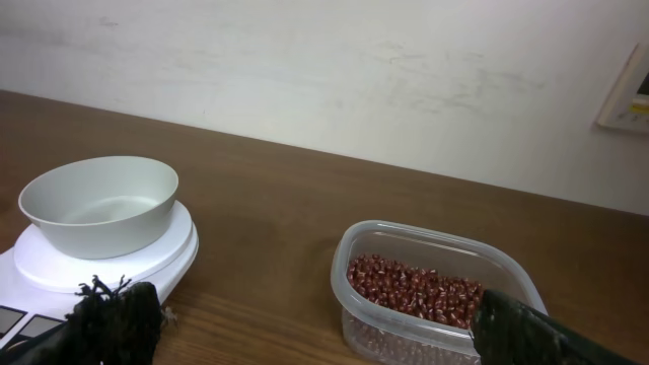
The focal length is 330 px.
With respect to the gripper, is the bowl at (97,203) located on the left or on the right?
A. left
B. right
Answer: A. left
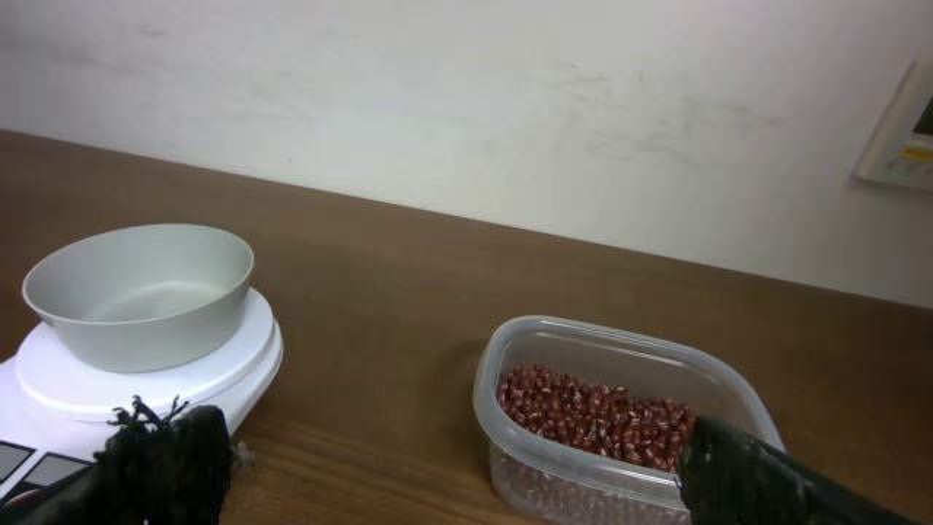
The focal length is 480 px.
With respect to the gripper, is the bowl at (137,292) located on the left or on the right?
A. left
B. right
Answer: A. left
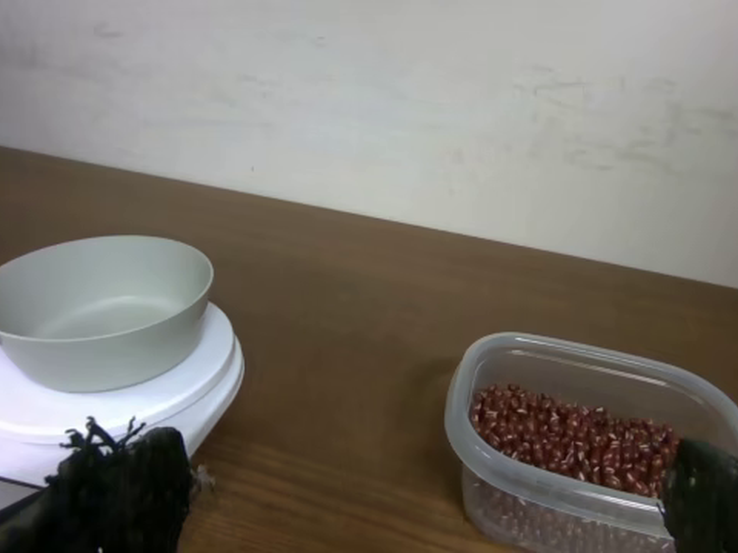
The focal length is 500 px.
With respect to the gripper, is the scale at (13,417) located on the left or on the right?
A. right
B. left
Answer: B. left
